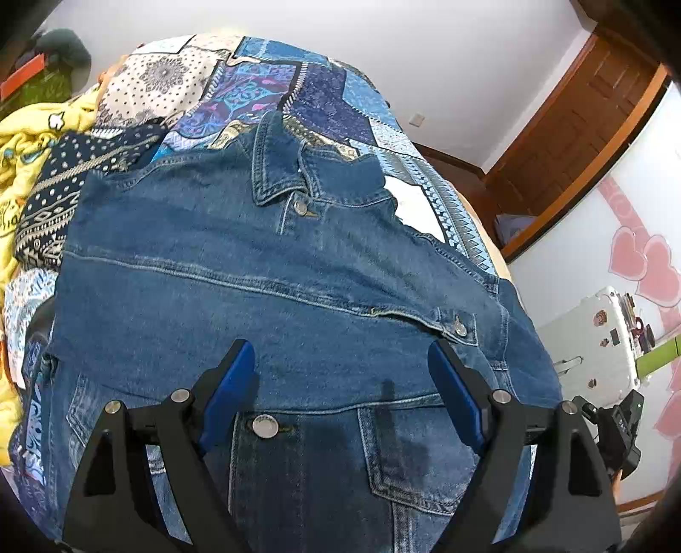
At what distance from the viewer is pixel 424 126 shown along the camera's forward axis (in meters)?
1.568

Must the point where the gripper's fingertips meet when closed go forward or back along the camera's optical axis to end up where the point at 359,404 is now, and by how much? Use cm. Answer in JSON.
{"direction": "forward", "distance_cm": 3.7}

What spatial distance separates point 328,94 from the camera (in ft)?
1.566

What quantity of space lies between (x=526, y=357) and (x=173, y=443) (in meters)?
0.365

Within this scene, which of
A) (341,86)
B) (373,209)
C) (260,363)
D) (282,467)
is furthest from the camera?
(341,86)

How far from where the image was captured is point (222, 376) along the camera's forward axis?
8.1 centimetres

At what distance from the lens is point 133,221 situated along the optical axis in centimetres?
19.1

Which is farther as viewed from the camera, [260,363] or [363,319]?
[363,319]

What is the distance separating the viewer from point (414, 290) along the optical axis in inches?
10.36

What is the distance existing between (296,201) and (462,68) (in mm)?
1722

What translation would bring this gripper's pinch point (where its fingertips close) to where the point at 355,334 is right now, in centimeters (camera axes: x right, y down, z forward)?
(1.2, 1.4, 7.7)

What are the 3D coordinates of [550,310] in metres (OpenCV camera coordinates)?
(0.976, 0.170, 0.920)

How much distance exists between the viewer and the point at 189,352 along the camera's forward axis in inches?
5.97

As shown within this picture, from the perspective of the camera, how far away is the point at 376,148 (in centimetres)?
48.4

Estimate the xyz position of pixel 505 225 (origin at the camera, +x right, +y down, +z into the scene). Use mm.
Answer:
(1048, -311, 1403)

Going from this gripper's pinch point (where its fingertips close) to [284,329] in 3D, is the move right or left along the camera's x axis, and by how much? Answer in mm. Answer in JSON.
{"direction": "left", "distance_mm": 41}

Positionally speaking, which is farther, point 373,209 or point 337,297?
point 373,209

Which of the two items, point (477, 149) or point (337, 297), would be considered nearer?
point (337, 297)

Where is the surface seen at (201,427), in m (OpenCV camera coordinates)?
(-0.041, 0.046, 0.060)

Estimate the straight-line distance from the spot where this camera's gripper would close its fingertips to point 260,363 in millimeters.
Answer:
68

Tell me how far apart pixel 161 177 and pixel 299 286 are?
0.199 m

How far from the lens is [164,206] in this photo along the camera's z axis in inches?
8.35

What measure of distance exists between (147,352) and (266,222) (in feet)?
0.525

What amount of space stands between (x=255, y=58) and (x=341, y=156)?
1.402ft

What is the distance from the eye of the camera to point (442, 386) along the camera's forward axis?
0.302ft

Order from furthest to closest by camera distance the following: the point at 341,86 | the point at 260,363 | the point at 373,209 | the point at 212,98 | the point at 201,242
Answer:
the point at 341,86 → the point at 212,98 → the point at 373,209 → the point at 201,242 → the point at 260,363

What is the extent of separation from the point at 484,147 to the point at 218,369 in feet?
7.797
